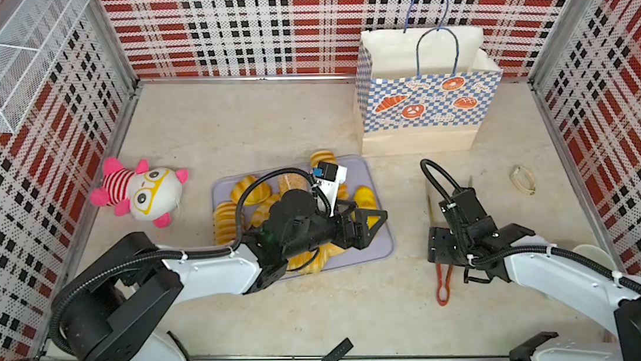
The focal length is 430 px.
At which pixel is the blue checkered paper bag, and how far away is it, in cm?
(424, 84), 88.8 cm
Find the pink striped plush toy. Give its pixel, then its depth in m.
(144, 191), 0.917 m
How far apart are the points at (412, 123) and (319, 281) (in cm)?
40.2
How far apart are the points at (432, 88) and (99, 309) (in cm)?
70.1
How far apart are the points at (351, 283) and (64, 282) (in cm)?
60.7
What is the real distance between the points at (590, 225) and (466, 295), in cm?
37.9
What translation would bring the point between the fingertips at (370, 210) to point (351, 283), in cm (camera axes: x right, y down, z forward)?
-3.2, 15.9, 5.0
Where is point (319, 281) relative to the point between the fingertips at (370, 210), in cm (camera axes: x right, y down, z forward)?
-9.6, 15.4, 5.0
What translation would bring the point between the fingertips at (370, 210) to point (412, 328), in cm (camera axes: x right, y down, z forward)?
8.0, 22.1, -0.9
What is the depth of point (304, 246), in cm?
71.5
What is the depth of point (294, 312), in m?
0.832
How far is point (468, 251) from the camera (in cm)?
67.5
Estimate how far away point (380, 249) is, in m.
0.905
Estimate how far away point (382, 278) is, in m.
0.874
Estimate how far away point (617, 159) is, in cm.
95.6
